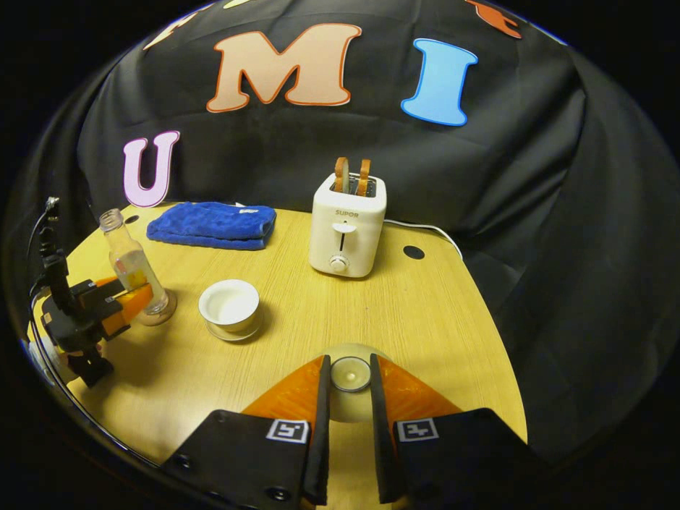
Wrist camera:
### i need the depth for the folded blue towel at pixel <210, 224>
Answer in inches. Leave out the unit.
20.0

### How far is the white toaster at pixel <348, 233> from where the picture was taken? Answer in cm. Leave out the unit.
38.2

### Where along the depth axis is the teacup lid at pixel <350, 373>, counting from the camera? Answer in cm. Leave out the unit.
12.5

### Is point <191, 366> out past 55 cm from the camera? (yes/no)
No.

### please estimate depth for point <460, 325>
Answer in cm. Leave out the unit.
36.3

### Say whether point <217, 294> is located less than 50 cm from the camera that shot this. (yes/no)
Yes.

